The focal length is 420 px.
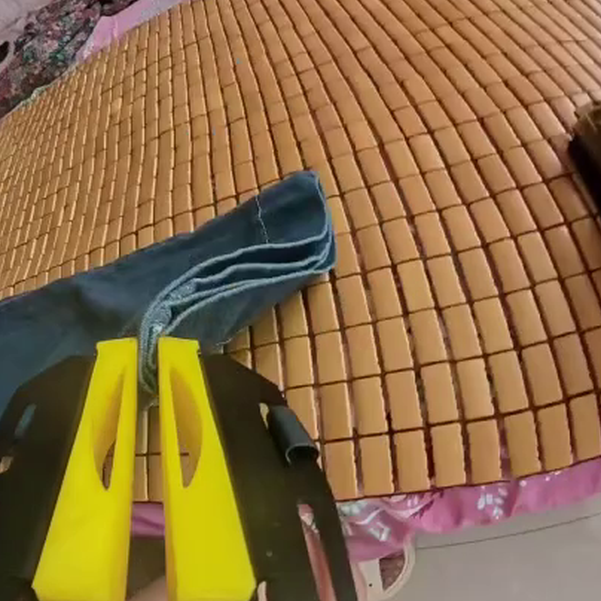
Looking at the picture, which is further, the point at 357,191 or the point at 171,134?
the point at 171,134

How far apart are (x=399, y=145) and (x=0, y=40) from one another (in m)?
1.719

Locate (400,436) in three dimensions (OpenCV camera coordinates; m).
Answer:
(0.069, 0.085, 0.267)

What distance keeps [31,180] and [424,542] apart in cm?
92.0

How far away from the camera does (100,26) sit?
75.2 centimetres

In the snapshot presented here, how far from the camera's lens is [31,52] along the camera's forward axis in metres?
0.708

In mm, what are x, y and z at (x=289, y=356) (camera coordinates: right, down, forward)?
(-8, 41, 311)

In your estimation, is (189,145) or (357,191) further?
(189,145)

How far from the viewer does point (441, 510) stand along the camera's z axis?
26.4 centimetres

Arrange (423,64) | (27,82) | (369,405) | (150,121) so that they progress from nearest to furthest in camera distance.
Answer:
(369,405)
(423,64)
(150,121)
(27,82)

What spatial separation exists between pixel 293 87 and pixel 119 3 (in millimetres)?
677

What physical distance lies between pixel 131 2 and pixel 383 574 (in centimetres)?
121.3

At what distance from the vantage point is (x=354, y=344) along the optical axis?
30.3cm

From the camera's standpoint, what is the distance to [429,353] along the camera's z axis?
0.939 ft

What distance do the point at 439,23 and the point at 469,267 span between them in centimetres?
30.5

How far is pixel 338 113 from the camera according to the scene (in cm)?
40.4

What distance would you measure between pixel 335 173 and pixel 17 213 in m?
0.500

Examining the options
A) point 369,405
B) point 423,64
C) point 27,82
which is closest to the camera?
point 369,405

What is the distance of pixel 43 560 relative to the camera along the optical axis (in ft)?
0.158

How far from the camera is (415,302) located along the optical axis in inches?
11.98

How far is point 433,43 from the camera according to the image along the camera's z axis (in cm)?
40.8

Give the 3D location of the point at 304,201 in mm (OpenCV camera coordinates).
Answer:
(5, -77, 330)
